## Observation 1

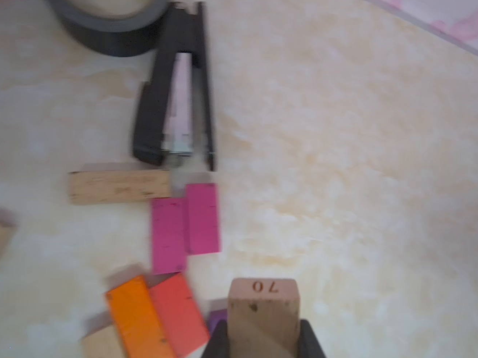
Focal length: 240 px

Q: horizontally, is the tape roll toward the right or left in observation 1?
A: left
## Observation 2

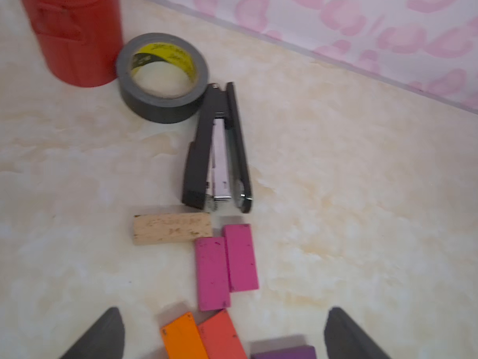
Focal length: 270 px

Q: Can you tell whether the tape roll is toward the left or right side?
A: left
